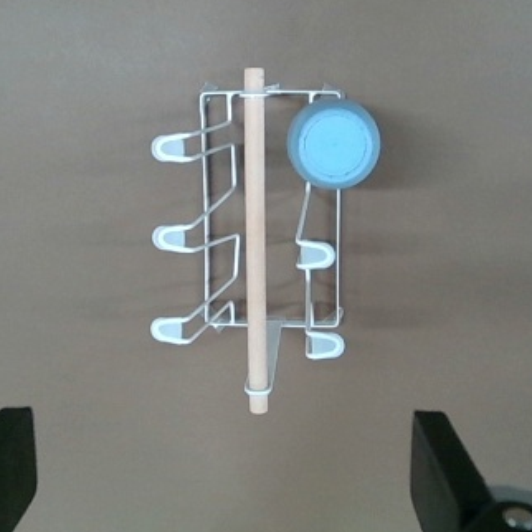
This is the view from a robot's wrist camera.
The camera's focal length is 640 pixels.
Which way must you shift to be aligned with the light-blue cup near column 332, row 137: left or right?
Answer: Right.
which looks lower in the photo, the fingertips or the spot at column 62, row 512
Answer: The spot at column 62, row 512.
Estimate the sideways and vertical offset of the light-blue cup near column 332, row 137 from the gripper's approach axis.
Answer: 5.9 cm right; 8.5 cm up.
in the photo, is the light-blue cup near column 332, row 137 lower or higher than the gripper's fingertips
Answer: Higher.
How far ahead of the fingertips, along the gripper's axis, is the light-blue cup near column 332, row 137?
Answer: 29.4 cm.
